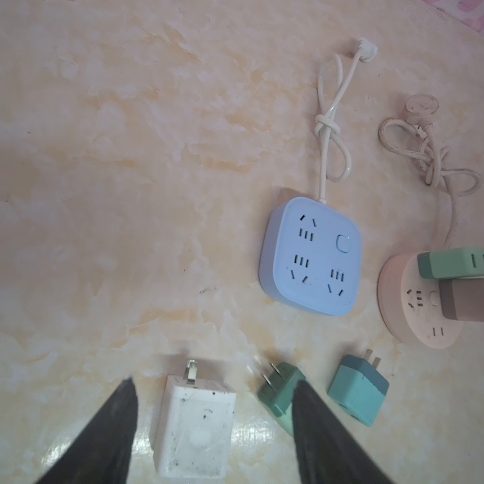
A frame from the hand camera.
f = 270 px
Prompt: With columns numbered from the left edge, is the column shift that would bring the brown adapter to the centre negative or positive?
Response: negative

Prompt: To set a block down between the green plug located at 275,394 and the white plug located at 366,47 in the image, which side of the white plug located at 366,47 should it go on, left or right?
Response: left

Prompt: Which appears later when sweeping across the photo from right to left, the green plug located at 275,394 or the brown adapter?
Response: the green plug

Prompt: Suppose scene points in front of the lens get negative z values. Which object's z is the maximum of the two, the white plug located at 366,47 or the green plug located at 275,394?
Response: the green plug

